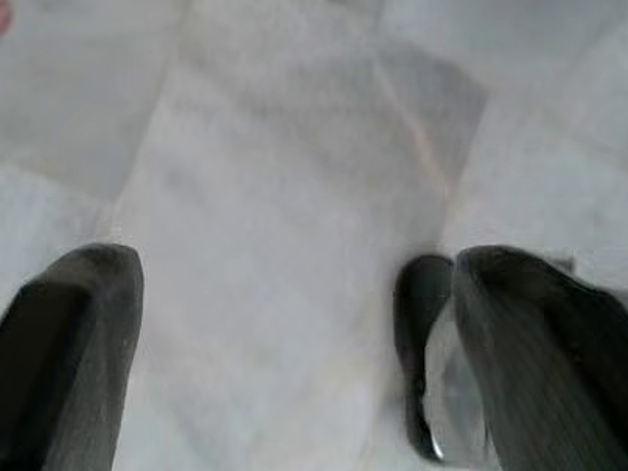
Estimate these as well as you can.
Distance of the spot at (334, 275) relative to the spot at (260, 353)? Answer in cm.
11.0
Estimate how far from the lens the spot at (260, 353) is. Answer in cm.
64.3
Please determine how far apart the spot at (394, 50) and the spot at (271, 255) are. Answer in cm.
24.8
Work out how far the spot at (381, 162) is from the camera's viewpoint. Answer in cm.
64.9
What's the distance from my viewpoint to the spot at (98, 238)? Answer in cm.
66.0
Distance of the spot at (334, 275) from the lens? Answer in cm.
64.4
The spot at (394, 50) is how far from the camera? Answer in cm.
65.6
